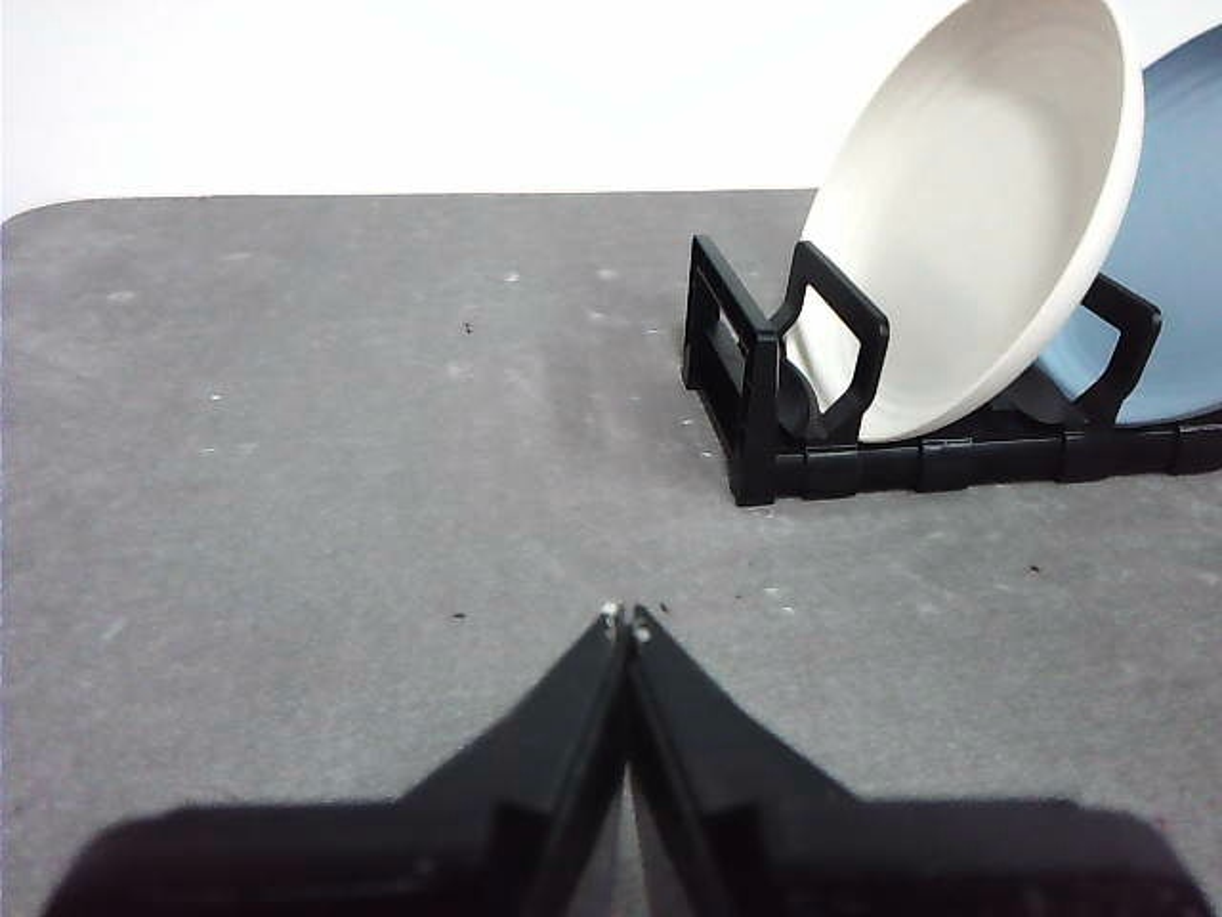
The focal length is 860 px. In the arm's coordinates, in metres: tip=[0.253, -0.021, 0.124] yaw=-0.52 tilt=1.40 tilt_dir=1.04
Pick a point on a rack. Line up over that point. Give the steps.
Rack: at (787, 447)
Going straight down, the gripper lands: below the image
Offset right in the image ≈ 0.072 m
Offset up in the image ≈ 0.222 m
Image right, in the arm's axes = (cos(yaw), sin(yaw)) = (cos(-0.52), sin(-0.52)) = (0.868, -0.497)
Image up, in the arm's axes = (-sin(yaw), cos(yaw)) = (0.497, 0.868)
Move = offset right × image right + offset up × image up = 0.072 × (0.868, -0.497) + 0.222 × (0.497, 0.868) = (0.173, 0.157) m
Goal = tip + move = (0.253, -0.021) + (0.173, 0.157) = (0.426, 0.136) m
Distance to move = √(0.173² + 0.157²) = 0.234 m
Lined up before the move (within 0.02 m)? 0.234 ≥ 0.02, so no
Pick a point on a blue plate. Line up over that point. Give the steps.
Blue plate: at (1169, 243)
Going straight down, the gripper lands: below the image
Offset right in the image ≈ 0.262 m
Offset up in the image ≈ 0.311 m
Image right, in the arm's axes = (cos(yaw), sin(yaw)) = (cos(-0.52), sin(-0.52)) = (0.868, -0.497)
Image up, in the arm's axes = (-sin(yaw), cos(yaw)) = (0.497, 0.868)
Move = offset right × image right + offset up × image up = 0.262 × (0.868, -0.497) + 0.311 × (0.497, 0.868) = (0.382, 0.140) m
Goal = tip + move = (0.253, -0.021) + (0.382, 0.140) = (0.635, 0.119) m
Distance to move = √(0.382² + 0.140²) = 0.407 m
Lined up before the move (within 0.02 m)? 0.407 ≥ 0.02, so no
